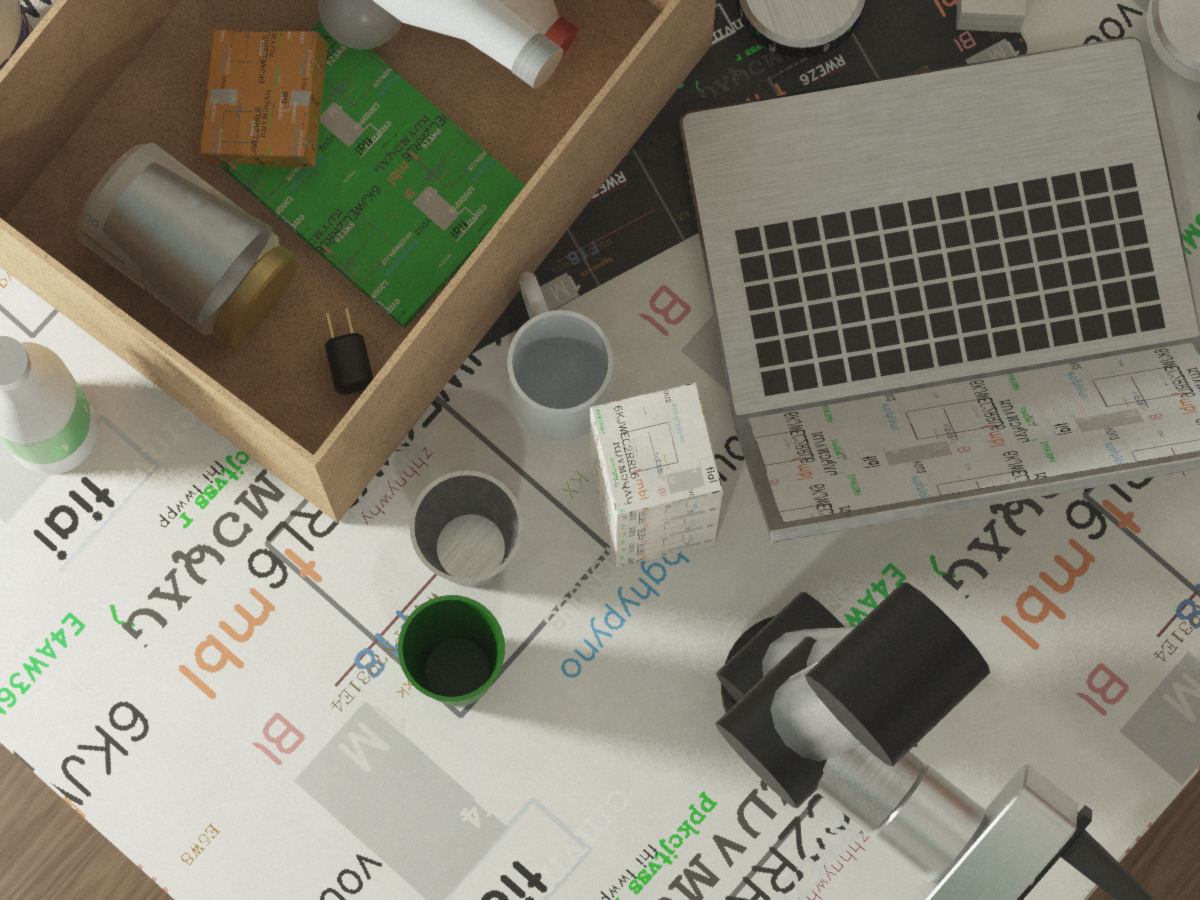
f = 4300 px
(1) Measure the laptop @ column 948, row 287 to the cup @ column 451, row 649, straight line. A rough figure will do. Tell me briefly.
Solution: I get 0.4 m.
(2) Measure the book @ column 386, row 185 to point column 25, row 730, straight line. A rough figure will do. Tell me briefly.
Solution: I get 0.4 m.
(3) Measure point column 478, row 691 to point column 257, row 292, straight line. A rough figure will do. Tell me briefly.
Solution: I get 0.3 m.
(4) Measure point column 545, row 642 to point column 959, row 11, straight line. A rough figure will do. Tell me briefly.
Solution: I get 0.5 m.
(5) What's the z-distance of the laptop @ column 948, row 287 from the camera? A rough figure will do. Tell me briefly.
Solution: That's 2.8 m.
